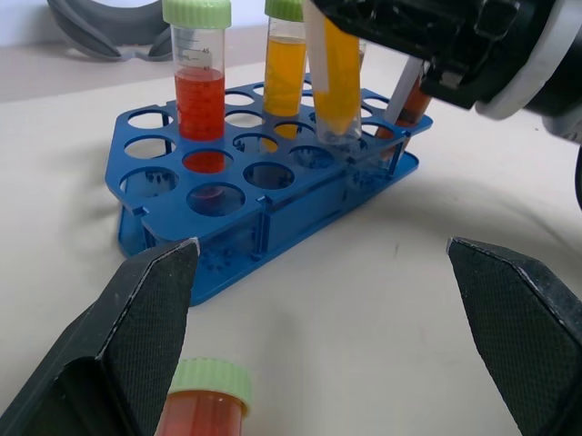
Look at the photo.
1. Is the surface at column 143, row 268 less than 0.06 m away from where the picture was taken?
no
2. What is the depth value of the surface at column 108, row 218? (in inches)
approximately 8.6 in
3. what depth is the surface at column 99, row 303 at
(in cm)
approximately 6.5 cm
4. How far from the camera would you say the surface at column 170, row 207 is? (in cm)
approximately 16.8 cm
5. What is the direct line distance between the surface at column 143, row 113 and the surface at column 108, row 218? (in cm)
approximately 7.8 cm
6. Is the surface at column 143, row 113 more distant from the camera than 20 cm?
yes
